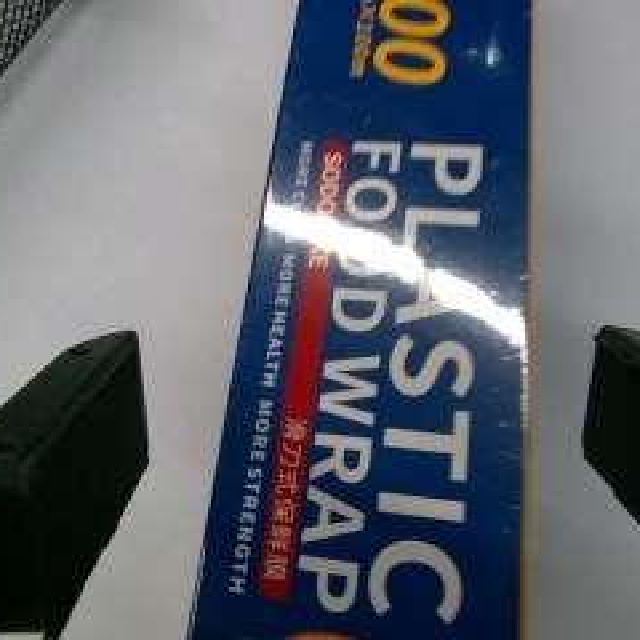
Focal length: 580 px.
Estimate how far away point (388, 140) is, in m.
0.117
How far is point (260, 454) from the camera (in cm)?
10.0
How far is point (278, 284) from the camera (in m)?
0.110
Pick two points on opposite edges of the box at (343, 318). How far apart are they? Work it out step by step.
Real size ≈ 5.1 cm
Endpoints: (244, 317), (526, 322)
Size in the image = sqrt((526 - 244)^2 + (322 - 317)^2) = 282 px
